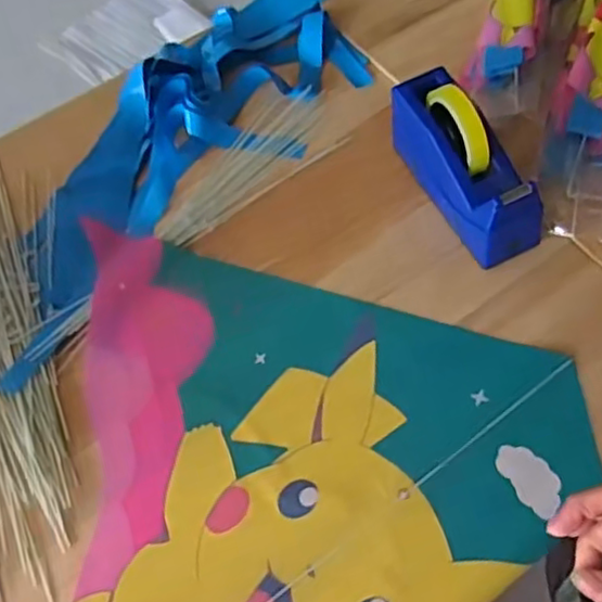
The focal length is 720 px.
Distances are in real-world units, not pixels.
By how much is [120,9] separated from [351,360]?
160.0 centimetres

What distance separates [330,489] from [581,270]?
0.337m

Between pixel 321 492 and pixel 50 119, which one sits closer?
pixel 321 492

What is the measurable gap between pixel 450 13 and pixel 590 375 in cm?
53.8

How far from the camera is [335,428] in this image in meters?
0.679

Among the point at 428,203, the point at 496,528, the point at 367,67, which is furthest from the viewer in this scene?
the point at 367,67

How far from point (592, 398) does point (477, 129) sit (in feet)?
0.916

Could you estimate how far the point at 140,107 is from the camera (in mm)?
926

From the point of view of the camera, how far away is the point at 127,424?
71.3 centimetres

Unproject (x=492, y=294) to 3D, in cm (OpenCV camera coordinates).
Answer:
(19.9, -0.7, 72.2)

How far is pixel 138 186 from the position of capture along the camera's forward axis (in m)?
0.874

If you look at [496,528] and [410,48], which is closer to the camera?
[496,528]

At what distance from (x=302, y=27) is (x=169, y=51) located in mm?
176

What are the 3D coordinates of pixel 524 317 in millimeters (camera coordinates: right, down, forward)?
(224, 16, 698)

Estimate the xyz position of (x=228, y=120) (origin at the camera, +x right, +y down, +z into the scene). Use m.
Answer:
(-0.087, -0.224, 0.907)

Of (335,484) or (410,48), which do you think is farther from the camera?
(410,48)

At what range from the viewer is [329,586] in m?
0.610

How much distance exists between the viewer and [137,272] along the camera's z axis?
80.5 centimetres

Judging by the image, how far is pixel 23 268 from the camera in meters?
0.832

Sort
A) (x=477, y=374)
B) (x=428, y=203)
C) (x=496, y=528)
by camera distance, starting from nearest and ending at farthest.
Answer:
(x=496, y=528)
(x=477, y=374)
(x=428, y=203)

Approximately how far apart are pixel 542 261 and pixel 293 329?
27.0 centimetres

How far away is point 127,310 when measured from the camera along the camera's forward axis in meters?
0.782

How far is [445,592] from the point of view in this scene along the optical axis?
587 millimetres
